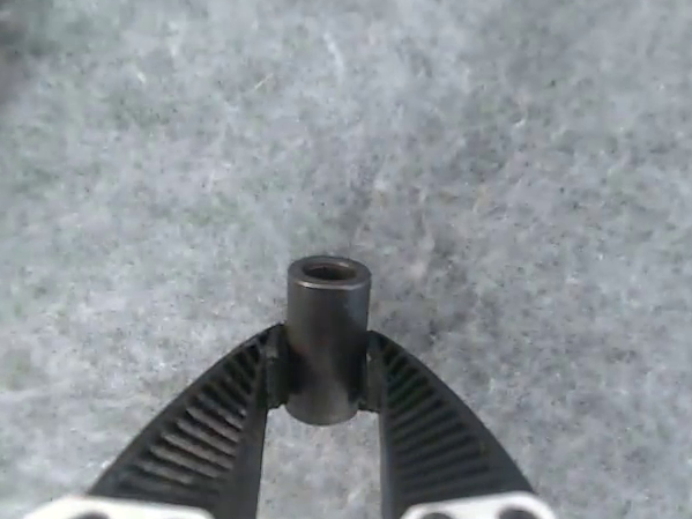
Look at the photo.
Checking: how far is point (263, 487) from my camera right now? Depth: 145 mm.
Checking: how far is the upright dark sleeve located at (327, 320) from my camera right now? Depth: 112 mm.
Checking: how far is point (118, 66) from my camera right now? Depth: 127 mm.
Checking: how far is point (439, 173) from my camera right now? Depth: 132 mm.
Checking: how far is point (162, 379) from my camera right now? Depth: 140 mm.
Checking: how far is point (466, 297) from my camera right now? Depth: 138 mm.
